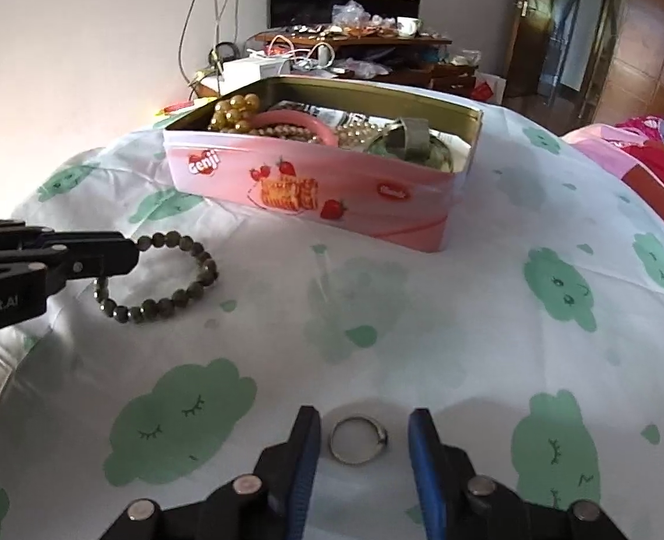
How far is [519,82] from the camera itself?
2748 mm

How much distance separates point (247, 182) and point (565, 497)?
0.742 feet

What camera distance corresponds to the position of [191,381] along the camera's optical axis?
0.132 meters

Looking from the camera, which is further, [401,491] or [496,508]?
[401,491]

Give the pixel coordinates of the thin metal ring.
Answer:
[360,439]

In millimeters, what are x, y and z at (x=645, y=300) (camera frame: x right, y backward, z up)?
(197, -161, -9)

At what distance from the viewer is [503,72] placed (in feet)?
8.369

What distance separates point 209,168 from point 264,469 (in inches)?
7.38

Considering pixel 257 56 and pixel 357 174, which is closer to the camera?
pixel 357 174

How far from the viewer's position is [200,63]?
1255 millimetres

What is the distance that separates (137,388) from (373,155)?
15.0cm

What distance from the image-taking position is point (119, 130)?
1207 millimetres

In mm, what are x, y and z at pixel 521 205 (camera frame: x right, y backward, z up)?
(135, -230, 51)

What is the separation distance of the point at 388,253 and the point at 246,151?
0.326ft

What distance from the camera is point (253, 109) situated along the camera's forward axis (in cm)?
24.8

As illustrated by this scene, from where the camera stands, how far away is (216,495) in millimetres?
65

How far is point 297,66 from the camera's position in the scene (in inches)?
47.70

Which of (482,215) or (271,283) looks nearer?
(271,283)
